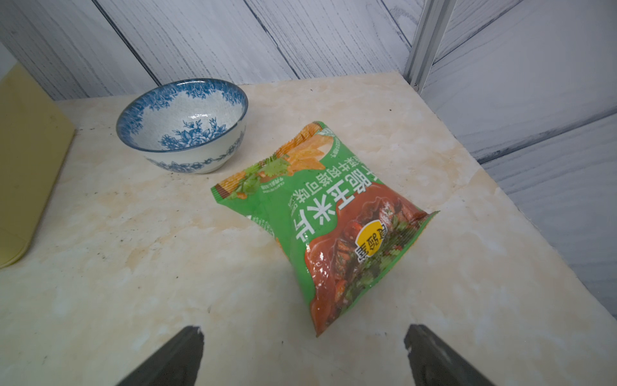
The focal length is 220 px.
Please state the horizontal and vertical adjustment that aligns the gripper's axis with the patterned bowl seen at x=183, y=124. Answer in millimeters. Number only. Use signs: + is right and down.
-142, -54
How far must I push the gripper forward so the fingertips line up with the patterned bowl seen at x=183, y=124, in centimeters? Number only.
19.5
